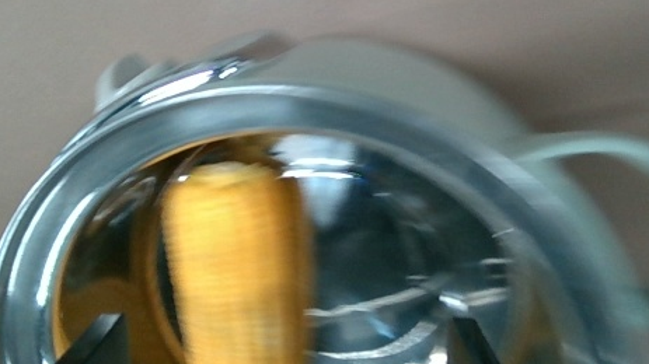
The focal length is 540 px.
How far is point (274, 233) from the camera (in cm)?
20.9
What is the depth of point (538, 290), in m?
0.18
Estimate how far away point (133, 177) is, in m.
0.20
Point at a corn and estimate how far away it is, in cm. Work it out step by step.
Pixel: (236, 233)
Opposite edges: (180, 325), (308, 304)
Apparent size = sqrt((308 - 180)^2 + (325 - 304)^2) = 130 px
Physical size: about 5.3 cm
Distance = focal length * physical size / apparent size = 540 * 5.3 / 130 = 22.0 cm
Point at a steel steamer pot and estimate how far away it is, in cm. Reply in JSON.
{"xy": [485, 195], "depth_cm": 16.9}
